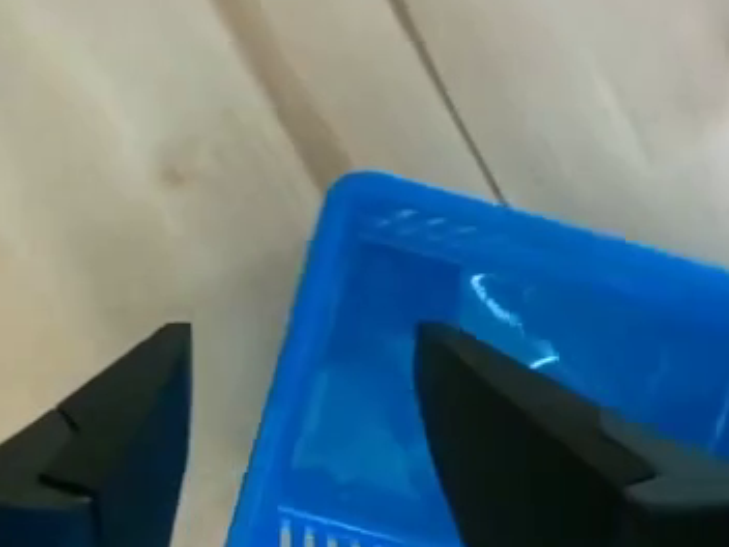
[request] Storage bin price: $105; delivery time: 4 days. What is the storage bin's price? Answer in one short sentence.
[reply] The storage bin costs $105.
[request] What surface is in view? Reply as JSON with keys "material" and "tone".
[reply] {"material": "wood", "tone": "light"}
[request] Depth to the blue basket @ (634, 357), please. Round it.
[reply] 21 cm from the camera.
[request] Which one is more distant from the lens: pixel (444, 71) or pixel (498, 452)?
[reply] Pixel (444, 71) is more distant.
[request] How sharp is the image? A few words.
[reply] Somewhat blurry and soft.
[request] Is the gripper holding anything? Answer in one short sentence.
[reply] No, nothing can be seen held between the gripper's fingers.
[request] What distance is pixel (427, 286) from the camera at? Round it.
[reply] Somewhere near 19 cm.
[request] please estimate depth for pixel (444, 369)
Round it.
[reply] It's 10 cm away.
